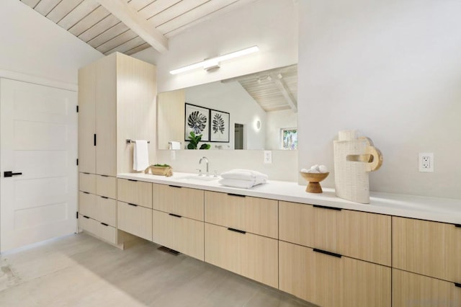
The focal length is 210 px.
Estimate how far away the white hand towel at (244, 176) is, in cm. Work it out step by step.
Endpoints: (222, 173), (267, 178)
Actual size ~ 37.8 cm
Size in pixels = sqrt((267 - 222)**2 + (178 - 173)**2) = 45 px
Depth = focal length * actual size / size in pixels = 210 * 37.8 / 45 = 176.4 cm
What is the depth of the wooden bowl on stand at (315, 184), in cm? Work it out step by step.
Endpoints: (300, 173), (329, 173)
Actual size ~ 20.2 cm
Size in pixels = 329 - 300 = 29 px
Depth = focal length * actual size / size in pixels = 210 * 20.2 / 29 = 146.3 cm
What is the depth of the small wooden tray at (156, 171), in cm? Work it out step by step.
Endpoints: (144, 170), (173, 174)
Actual size ~ 34.1 cm
Size in pixels = sqrt((173 - 144)**2 + (174 - 170)**2) = 29 px
Depth = focal length * actual size / size in pixels = 210 * 34.1 / 29 = 246.9 cm
